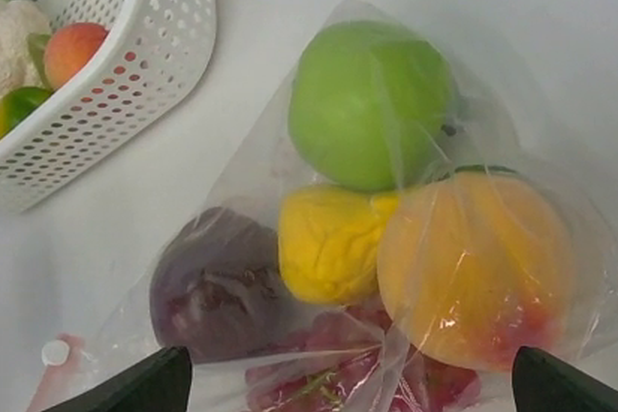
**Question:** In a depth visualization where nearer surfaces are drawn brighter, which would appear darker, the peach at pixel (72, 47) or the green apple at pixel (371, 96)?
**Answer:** The peach.

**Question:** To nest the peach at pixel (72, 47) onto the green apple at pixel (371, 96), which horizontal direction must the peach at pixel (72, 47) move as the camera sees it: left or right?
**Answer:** Right.

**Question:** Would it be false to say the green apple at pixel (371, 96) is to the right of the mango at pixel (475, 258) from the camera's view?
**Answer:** Yes.

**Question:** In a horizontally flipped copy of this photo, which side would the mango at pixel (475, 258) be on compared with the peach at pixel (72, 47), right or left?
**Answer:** Left.

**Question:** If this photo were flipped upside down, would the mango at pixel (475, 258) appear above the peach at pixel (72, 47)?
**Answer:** Yes.

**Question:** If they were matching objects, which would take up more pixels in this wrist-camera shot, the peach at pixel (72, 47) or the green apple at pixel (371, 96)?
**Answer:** The green apple.

